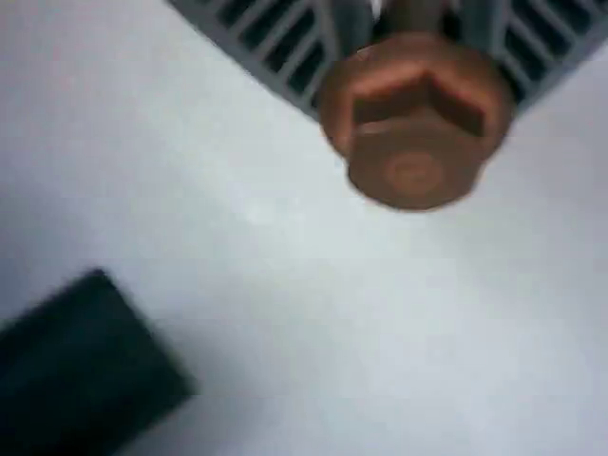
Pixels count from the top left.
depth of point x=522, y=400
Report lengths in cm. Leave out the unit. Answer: 18.8
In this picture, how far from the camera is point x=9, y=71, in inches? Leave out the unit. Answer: 5.4
